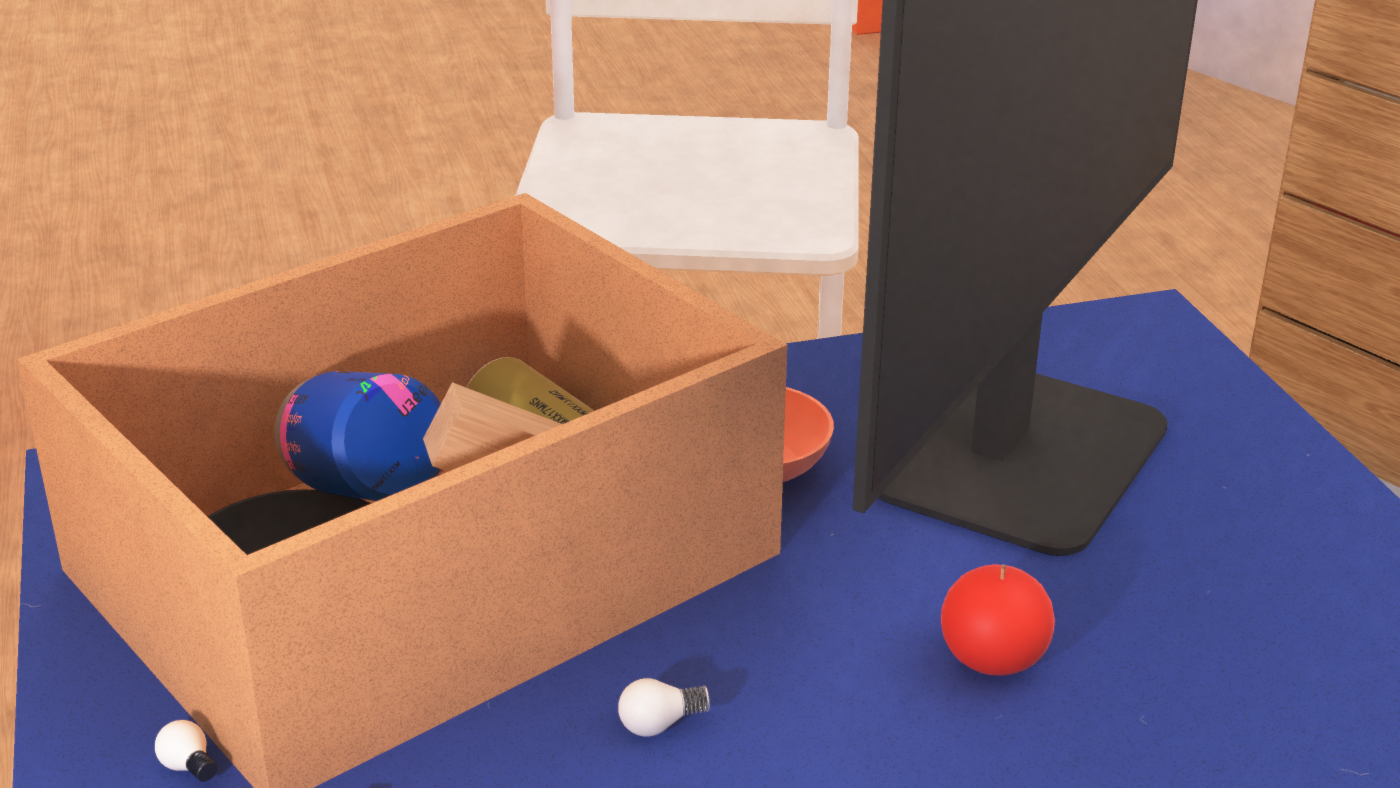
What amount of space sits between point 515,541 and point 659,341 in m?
0.239

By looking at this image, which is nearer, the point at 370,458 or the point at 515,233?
the point at 370,458

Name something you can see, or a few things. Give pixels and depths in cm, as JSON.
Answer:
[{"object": "jar", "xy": [357, 433], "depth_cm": 120.7}]

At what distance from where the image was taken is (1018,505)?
52.91 inches

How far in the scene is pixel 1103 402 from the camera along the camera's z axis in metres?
1.466

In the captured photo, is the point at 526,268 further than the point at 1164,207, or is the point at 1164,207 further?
the point at 1164,207

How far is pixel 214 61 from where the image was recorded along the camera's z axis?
400.2 cm

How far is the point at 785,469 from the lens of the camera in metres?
1.344

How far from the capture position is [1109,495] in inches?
53.37

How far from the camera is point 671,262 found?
224.6 centimetres

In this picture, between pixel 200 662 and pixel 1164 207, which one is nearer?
pixel 200 662

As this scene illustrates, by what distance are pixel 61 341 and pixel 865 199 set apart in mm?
1434

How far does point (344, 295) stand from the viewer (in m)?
1.330

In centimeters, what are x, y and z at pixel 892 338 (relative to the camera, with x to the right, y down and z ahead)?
(11.3, -3.3, 108.8)

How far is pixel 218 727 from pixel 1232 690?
0.635 meters

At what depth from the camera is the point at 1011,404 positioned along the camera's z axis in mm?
1374

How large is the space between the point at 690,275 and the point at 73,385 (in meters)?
2.001

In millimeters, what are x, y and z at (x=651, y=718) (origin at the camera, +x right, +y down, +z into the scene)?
(-29, 197, 1125)
